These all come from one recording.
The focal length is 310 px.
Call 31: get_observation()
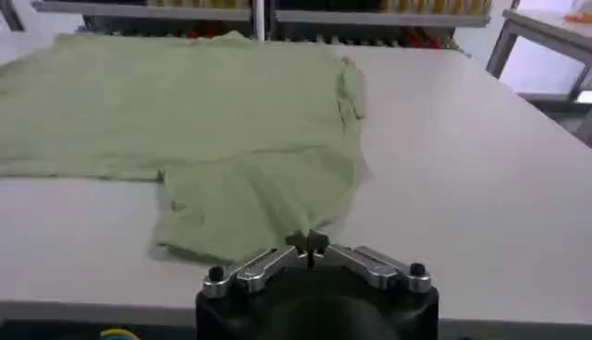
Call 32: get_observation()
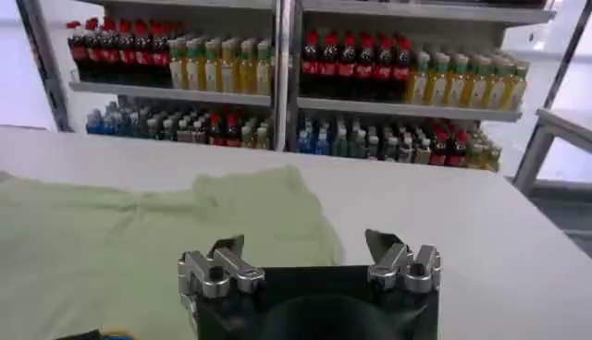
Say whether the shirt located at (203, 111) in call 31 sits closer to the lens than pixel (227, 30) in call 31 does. Yes
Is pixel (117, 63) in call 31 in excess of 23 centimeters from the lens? Yes
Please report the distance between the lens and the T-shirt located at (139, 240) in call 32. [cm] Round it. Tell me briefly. I'd say 35 centimeters.
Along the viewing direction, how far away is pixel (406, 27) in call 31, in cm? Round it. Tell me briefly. Around 145 centimeters.
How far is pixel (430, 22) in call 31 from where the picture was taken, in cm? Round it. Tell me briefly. Its depth is about 125 centimeters.
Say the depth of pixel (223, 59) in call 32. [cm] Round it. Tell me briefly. Pixel (223, 59) in call 32 sits about 123 centimeters away.
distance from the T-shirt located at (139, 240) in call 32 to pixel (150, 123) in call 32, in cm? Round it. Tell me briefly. Just about 116 centimeters.
